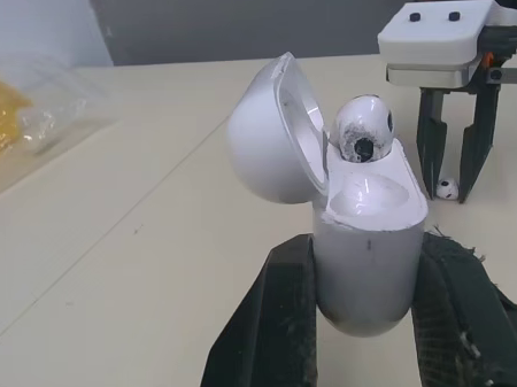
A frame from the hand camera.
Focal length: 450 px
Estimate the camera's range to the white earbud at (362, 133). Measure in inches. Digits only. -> 3.3
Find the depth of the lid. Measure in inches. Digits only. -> 2.8
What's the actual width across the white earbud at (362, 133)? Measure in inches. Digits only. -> 0.4
